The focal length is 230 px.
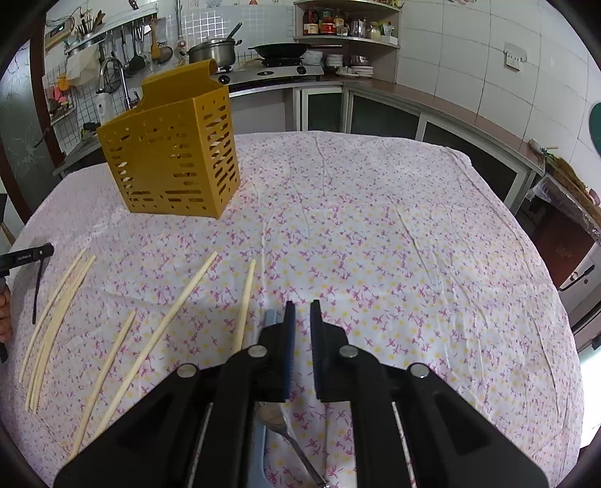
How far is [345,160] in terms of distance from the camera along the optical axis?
0.320 m

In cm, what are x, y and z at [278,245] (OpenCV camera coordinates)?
(-2.1, -0.1, 20.9)

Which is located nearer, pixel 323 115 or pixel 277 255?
pixel 277 255

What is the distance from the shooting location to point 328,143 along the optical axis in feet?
1.182

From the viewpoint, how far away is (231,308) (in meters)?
0.167

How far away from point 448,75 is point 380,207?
149.0 cm

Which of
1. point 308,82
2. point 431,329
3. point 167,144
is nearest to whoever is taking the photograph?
point 431,329

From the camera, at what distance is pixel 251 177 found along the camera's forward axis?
0.957 ft

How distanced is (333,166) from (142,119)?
24.8 centimetres

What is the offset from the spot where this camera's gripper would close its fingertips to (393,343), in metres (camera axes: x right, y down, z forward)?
(0.064, 0.032, 0.014)

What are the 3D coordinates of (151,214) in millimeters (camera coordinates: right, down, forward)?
(-187, -40, 245)

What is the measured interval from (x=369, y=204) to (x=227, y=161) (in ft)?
0.555

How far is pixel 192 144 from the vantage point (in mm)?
178

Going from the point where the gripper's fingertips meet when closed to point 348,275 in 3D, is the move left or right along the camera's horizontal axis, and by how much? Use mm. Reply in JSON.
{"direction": "right", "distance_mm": 38}

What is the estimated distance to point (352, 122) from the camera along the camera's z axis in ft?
3.931

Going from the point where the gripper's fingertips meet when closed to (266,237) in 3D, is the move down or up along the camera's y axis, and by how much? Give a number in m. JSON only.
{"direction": "up", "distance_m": 0.045}

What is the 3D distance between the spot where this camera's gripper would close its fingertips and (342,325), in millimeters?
43

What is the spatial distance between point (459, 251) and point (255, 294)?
20.3 cm

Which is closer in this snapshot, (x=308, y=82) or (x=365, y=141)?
(x=365, y=141)

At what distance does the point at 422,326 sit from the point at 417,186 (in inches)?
8.01

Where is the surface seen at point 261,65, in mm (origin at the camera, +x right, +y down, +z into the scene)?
(-246, -1126, 1092)

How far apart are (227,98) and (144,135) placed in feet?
0.317

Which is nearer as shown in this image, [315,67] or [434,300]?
[434,300]

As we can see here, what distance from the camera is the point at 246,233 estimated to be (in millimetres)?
220

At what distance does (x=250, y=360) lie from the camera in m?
0.066

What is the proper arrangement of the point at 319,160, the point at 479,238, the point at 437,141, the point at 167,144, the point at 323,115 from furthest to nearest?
the point at 323,115 → the point at 437,141 → the point at 319,160 → the point at 479,238 → the point at 167,144

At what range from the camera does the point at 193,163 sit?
19.3 centimetres
